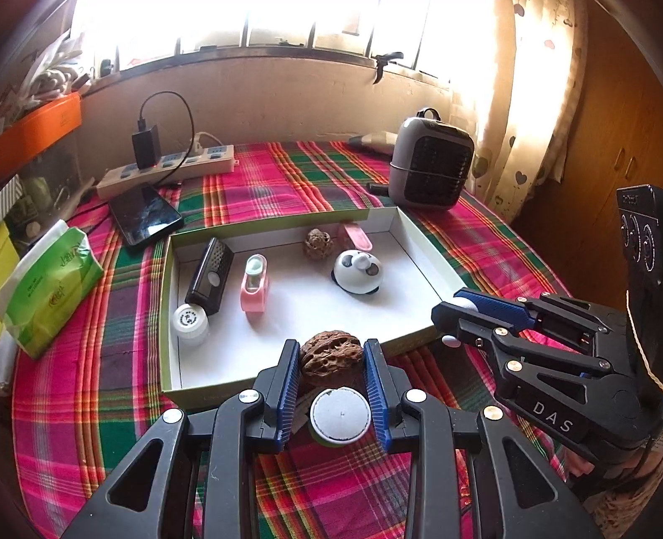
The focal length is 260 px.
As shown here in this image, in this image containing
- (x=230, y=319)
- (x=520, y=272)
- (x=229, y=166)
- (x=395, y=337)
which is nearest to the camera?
(x=395, y=337)

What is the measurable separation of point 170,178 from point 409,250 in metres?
0.37

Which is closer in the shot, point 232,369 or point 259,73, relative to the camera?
point 232,369

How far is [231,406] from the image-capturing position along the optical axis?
6.9 centimetres

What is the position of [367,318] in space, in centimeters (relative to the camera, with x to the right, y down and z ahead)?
(3.0, 4.1, 21.0)

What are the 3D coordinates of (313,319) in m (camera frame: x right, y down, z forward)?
(-0.015, 0.039, 0.203)

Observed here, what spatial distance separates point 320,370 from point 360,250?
0.15 metres

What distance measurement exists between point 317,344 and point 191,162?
0.37m

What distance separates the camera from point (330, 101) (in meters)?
0.50

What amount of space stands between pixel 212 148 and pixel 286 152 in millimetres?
144

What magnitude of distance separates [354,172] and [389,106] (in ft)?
0.96

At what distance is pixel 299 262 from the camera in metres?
0.24

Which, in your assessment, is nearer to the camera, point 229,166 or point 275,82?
point 229,166

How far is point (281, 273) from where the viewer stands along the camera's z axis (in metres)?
0.23

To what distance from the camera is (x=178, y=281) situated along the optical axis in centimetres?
20.5

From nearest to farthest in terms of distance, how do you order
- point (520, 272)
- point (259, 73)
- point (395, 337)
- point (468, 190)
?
point (395, 337) < point (520, 272) < point (259, 73) < point (468, 190)

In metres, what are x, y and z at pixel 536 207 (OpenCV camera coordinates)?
(0.821, -0.260, 0.774)

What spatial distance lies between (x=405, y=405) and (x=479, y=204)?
0.49 m

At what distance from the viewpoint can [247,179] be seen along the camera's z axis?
357mm

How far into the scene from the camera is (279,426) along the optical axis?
67mm

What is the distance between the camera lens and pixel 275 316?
0.20m

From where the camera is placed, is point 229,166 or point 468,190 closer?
point 229,166

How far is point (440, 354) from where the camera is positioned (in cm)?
19.4
